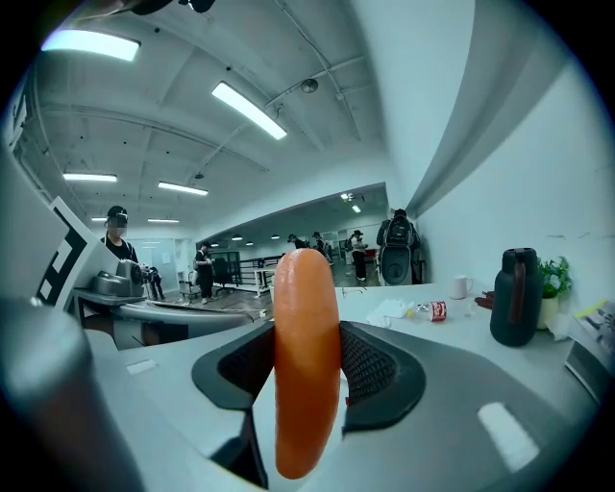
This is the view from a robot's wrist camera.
The spot at pixel (378, 141) lies at roughly 7.3 feet from the camera.
The estimated depth of the spot at pixel (267, 188) from the camera is 11.3 feet.
Of the spot at pixel (272, 209) and the spot at pixel (401, 267), the one nearer the lens is the spot at pixel (401, 267).
The spot at pixel (340, 350) sits 0.3 feet from the camera.
Checking the spot at pixel (307, 136) against the spot at pixel (248, 163), the one with less depth is the spot at pixel (307, 136).
Going straight from the spot at pixel (340, 350) to the spot at pixel (272, 209) covers 11.6 feet.
